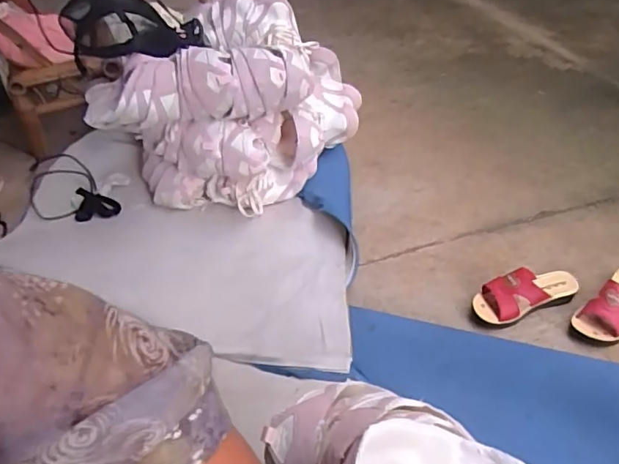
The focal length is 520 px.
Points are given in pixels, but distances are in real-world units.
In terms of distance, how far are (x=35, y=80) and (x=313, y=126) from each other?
0.705 meters

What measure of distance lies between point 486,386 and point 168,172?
0.805 meters

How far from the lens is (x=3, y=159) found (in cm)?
141.4

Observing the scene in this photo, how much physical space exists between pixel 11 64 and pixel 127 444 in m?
1.309

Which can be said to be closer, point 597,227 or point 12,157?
point 597,227

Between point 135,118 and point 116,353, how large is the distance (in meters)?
0.862

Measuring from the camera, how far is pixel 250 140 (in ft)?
3.573

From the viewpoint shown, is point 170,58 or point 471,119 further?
point 471,119

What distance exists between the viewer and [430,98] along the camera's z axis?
5.252 feet

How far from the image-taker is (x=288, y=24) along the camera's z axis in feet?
3.896

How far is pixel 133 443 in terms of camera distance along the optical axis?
0.848 feet

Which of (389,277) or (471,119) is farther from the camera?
(471,119)

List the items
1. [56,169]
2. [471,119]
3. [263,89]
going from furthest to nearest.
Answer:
[471,119] > [56,169] > [263,89]

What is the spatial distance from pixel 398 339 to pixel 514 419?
0.731ft

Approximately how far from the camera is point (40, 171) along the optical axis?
1335mm

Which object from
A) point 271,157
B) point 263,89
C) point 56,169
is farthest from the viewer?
point 56,169

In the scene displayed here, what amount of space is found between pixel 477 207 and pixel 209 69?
0.689 m

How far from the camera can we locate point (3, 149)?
56.98 inches

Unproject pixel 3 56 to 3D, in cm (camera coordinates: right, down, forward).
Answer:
(-72.1, -42.1, 128.3)

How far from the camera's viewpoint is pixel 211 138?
1080 millimetres

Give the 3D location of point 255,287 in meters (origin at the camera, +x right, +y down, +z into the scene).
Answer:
(-0.100, 0.103, 1.013)

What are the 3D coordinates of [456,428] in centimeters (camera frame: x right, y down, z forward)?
(15.3, 20.1, 53.3)

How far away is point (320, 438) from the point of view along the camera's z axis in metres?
0.551
